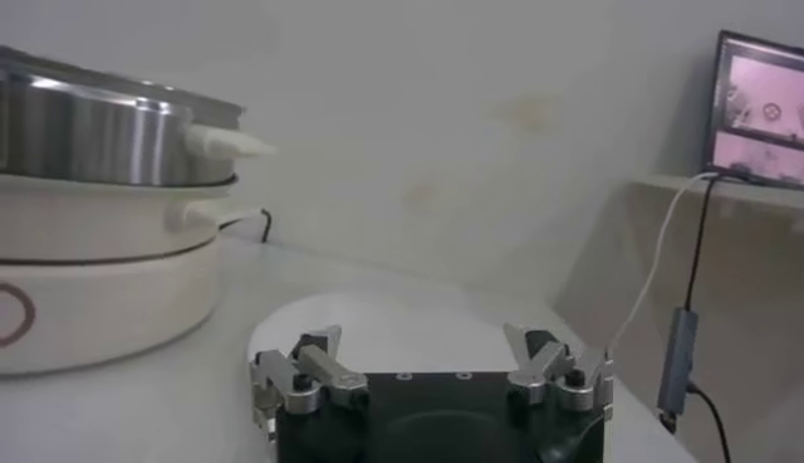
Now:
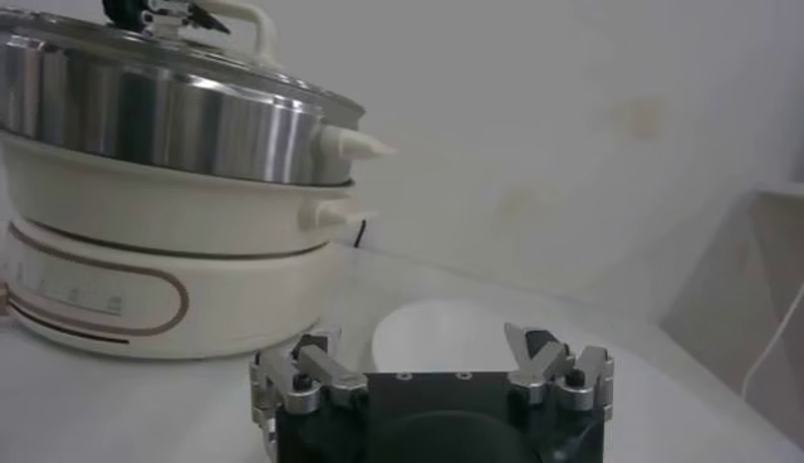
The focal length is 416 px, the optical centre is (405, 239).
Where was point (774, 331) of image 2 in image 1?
[646, 305]
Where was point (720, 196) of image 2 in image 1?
[600, 187]
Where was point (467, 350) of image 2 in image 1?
[358, 340]
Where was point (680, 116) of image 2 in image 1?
[564, 113]
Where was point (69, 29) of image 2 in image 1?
out of view
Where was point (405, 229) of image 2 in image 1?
[312, 223]
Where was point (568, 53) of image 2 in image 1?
[463, 52]
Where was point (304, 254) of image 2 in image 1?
[178, 256]
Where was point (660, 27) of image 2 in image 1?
[544, 30]
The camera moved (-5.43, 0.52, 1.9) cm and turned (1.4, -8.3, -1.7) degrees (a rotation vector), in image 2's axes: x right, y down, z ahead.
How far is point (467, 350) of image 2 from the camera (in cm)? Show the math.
In image 1: (358, 340)
Lens distortion: small
Corrected for the turn = (358, 340) rotated by (-1.4, 8.3, 1.7) degrees = (415, 350)
Shift in x = 415 - 467 = -52 px
Pixels from centre = 415 - 405 = 10 px
Depth = (focal length · move right - pixels from centre · move ahead) / shift = (416 · (-5.43) - 10 · 1.9) / (-52) = (-2258.88 - 19) / (-52) = -2277.88 / (-52) = 43.8 cm
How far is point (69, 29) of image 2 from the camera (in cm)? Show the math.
In image 1: out of view, so can't triangulate
Depth by eye ≈ 24.2 cm
